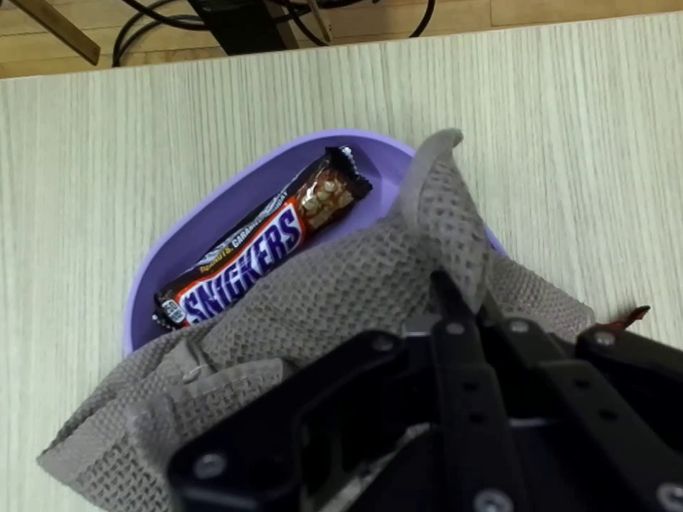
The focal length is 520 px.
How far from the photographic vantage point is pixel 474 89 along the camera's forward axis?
282 mm

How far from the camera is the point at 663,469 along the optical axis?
0.07m

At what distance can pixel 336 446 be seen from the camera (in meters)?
0.11

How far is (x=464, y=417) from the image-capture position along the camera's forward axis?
86 millimetres

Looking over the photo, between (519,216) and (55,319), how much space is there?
26.3 cm

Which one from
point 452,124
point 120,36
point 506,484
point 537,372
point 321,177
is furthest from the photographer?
point 120,36

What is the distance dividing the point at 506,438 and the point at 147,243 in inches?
10.11

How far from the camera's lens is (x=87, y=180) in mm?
303

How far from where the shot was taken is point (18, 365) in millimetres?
300

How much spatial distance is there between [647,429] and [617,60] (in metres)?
0.26

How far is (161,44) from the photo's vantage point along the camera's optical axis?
3.553ft

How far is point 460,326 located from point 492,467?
0.05 m

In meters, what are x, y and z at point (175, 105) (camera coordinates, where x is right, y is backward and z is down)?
(-0.095, -0.300, -0.086)

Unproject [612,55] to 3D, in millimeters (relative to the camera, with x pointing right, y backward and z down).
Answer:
(147, -274, -109)

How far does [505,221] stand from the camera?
27.6 centimetres

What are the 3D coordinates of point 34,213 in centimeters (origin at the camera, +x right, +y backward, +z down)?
(-17.5, -30.5, -2.4)

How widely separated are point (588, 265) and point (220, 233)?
19.7 cm

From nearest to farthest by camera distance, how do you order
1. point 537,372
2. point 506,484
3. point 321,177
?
point 506,484, point 537,372, point 321,177

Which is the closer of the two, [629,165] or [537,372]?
[537,372]

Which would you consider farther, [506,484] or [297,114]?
[297,114]

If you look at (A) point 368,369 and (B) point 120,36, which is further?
(B) point 120,36

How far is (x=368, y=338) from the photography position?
124 mm

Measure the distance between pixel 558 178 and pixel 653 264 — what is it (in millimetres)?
66
